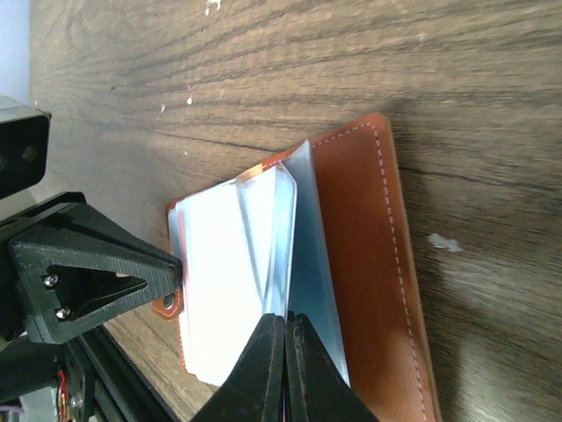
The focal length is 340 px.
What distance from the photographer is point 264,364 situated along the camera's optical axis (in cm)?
6.6

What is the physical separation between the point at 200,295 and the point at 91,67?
10.56 inches

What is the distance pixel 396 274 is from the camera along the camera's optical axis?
99mm

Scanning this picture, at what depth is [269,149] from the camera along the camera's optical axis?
0.154 meters

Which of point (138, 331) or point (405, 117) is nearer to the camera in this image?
point (405, 117)

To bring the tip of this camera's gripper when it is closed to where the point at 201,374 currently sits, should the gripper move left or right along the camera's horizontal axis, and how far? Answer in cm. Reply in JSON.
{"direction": "left", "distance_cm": 4.1}

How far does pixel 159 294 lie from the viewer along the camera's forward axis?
0.188m

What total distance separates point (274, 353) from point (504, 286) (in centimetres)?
6.6

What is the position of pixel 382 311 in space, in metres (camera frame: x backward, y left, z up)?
(-0.102, -0.031, -0.030)

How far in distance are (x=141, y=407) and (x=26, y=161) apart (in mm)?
203

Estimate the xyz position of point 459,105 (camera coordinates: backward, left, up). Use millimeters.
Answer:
(-98, -52, 30)

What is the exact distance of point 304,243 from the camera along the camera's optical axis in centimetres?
11.1

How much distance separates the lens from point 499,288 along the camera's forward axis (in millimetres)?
93

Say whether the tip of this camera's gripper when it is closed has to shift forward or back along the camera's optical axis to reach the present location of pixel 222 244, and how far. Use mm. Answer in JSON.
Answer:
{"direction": "forward", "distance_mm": 60}

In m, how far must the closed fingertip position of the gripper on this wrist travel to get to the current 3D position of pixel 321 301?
0.017

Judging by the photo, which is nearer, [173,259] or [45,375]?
[173,259]

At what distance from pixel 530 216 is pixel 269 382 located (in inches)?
3.03

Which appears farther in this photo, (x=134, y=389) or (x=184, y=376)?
(x=134, y=389)

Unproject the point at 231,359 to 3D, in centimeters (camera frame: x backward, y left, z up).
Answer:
(-15.2, 2.1, -6.6)

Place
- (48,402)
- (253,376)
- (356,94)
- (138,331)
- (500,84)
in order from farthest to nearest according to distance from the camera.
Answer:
(48,402) > (138,331) > (356,94) > (500,84) > (253,376)

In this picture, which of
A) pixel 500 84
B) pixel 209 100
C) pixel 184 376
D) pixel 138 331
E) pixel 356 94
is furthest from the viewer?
pixel 138 331

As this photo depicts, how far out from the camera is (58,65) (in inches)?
15.93

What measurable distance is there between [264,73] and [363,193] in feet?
0.272

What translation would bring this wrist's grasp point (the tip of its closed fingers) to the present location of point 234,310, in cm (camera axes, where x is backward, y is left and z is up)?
(-5.3, 2.1, -0.9)

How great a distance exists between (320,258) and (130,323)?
0.736ft

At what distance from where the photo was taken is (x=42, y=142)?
187 millimetres

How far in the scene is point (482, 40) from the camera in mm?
93
